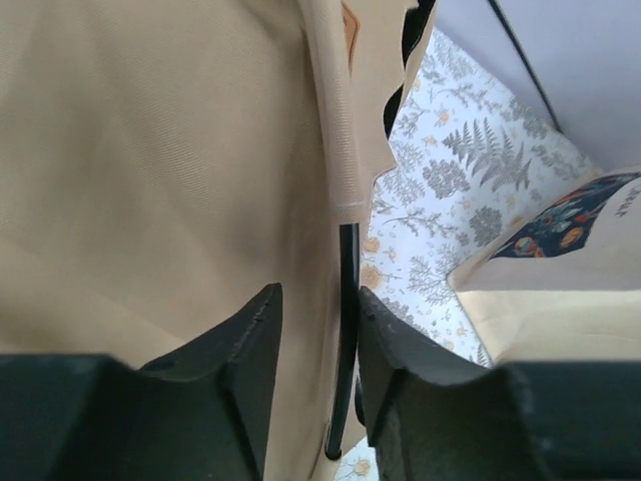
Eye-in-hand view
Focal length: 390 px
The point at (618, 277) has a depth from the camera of 13 in.
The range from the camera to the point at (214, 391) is 3 in.
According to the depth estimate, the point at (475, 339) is 20 in from the camera.
